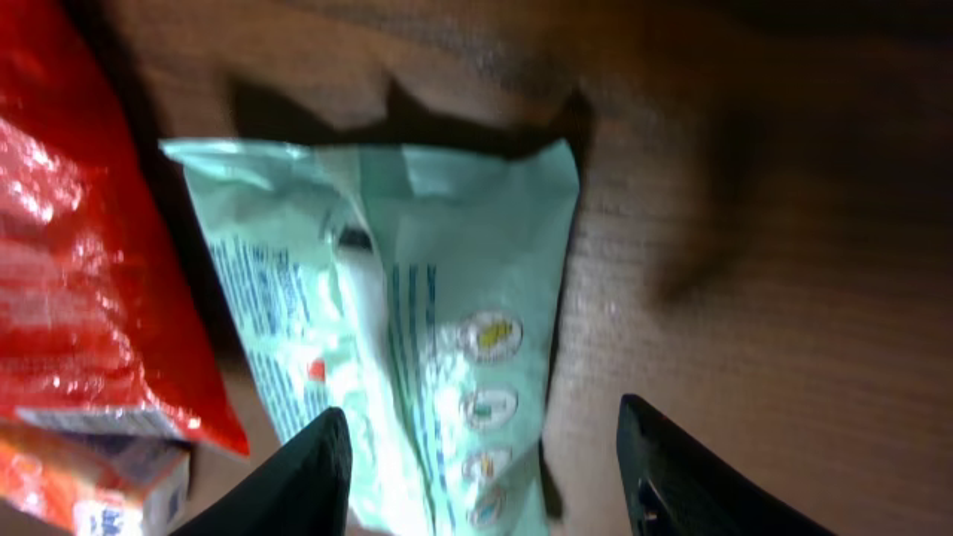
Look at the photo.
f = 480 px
fingertips to the pale green packet: 0.045 m
